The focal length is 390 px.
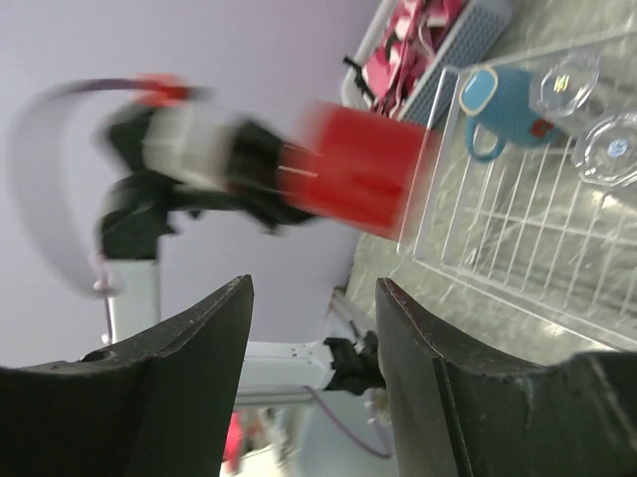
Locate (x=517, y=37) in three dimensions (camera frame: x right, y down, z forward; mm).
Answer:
(284, -296, 575)

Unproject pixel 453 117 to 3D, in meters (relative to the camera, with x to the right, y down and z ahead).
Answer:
(0.171, -0.159, 0.523)

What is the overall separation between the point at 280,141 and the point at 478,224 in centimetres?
38.4

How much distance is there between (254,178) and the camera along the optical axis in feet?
1.035

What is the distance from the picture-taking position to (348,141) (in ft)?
0.874

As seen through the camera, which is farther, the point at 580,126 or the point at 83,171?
the point at 83,171

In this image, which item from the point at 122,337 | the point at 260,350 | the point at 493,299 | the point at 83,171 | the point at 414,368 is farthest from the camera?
the point at 83,171

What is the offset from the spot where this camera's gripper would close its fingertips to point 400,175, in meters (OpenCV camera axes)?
(0.055, -0.059, 0.112)

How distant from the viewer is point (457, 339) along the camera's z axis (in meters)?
0.087

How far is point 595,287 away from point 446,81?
378 mm

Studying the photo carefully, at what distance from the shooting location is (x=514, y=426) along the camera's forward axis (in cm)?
4.7

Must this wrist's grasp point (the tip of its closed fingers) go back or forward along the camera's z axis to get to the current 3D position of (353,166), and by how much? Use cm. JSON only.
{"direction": "forward", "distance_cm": 11.6}

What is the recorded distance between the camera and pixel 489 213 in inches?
22.76

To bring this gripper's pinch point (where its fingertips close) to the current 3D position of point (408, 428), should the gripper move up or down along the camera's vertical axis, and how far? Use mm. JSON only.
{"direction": "down", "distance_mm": 26}

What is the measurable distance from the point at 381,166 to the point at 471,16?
408 millimetres

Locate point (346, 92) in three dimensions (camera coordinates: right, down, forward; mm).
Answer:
(45, -311, 845)

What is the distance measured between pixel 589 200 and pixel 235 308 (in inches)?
18.34

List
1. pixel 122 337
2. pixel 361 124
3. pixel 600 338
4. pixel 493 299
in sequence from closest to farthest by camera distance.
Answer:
1. pixel 361 124
2. pixel 600 338
3. pixel 122 337
4. pixel 493 299

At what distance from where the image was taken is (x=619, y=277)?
40.7cm

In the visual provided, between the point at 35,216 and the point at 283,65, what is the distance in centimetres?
55.4

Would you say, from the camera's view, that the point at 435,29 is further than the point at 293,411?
No

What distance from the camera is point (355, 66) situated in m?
0.813

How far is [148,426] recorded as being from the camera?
65mm

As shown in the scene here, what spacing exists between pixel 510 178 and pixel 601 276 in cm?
18.5

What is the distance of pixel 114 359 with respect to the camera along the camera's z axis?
7.2cm

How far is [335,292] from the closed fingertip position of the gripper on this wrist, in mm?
842

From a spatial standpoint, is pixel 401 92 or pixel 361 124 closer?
pixel 361 124
